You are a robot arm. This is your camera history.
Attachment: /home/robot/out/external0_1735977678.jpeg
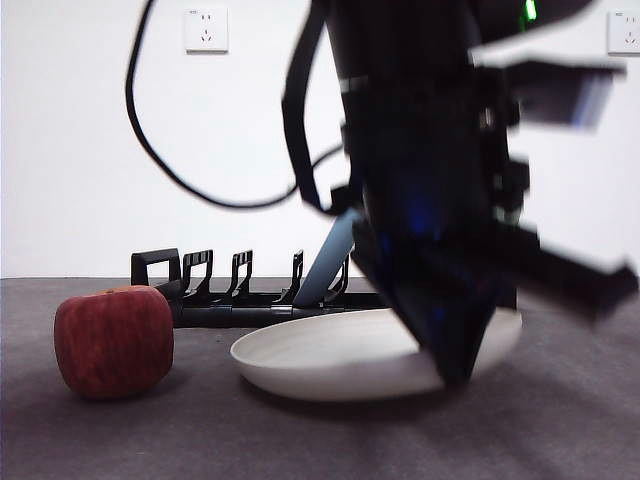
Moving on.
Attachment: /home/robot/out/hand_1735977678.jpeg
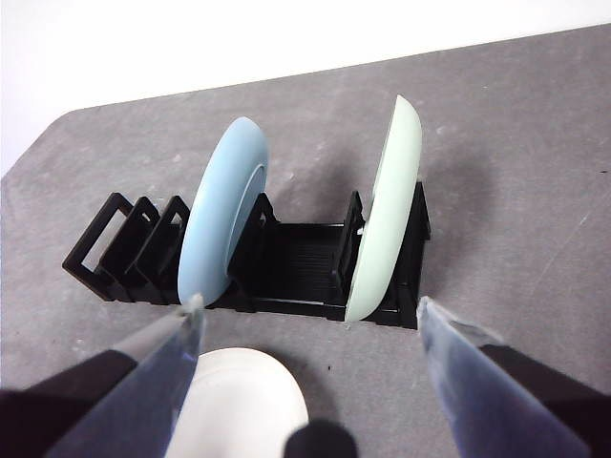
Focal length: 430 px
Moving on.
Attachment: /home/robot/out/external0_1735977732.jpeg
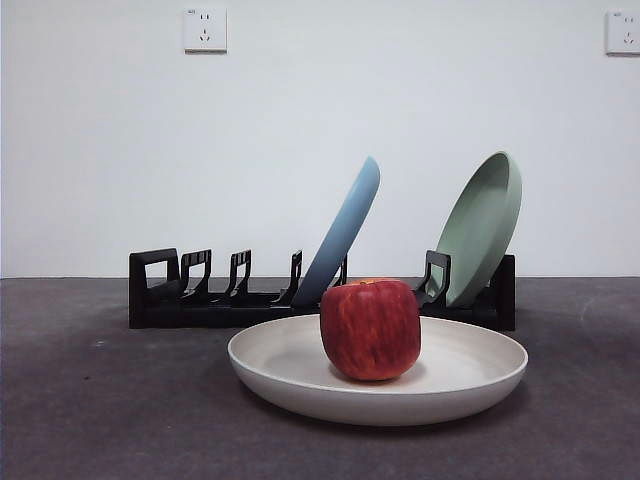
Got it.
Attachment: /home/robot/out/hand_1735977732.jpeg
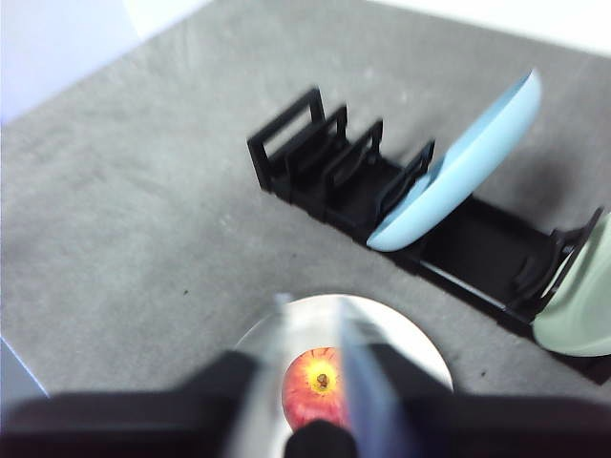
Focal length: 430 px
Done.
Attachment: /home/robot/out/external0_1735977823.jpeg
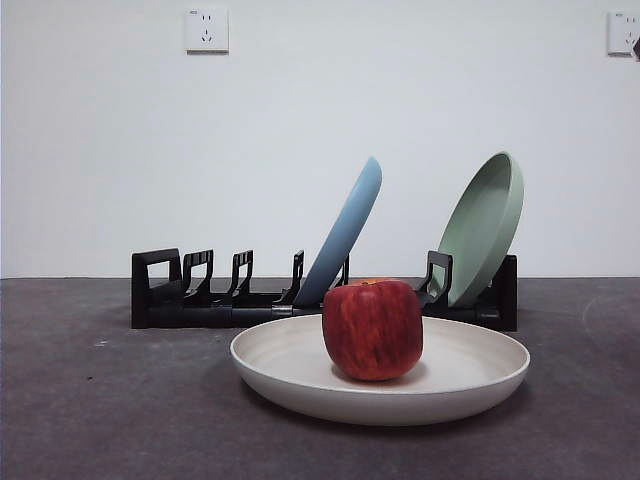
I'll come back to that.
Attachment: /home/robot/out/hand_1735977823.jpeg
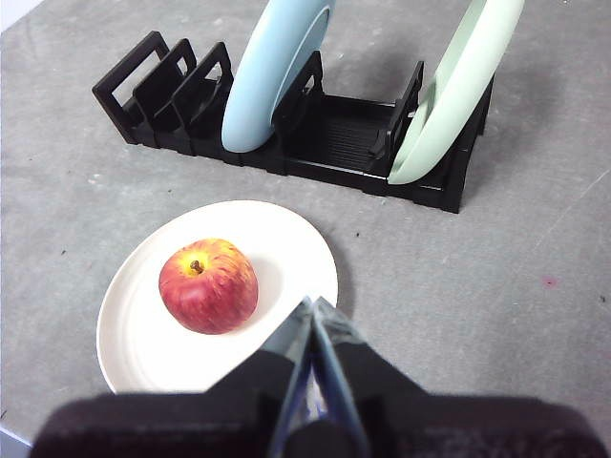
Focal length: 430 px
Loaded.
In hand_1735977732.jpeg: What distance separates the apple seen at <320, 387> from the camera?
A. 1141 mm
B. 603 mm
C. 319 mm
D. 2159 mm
C

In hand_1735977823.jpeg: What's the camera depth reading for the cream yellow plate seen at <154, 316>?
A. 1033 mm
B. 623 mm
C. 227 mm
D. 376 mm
D

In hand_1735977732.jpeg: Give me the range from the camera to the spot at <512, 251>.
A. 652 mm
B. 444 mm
B

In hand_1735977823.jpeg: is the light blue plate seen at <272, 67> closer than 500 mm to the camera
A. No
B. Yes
B

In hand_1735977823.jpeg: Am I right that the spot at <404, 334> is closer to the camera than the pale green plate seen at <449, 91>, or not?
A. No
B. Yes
A

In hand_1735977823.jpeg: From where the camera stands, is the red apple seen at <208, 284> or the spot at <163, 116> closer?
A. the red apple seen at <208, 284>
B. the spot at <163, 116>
A

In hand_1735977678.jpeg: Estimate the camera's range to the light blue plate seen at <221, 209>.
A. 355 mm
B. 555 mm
A

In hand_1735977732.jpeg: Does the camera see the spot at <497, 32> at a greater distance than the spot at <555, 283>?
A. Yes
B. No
A

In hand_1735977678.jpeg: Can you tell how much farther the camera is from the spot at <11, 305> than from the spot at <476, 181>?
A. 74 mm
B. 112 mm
B

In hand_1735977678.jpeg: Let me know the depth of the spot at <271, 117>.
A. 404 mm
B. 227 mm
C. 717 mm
C

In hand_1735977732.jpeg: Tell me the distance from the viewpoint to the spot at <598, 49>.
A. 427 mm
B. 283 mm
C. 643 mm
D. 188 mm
C

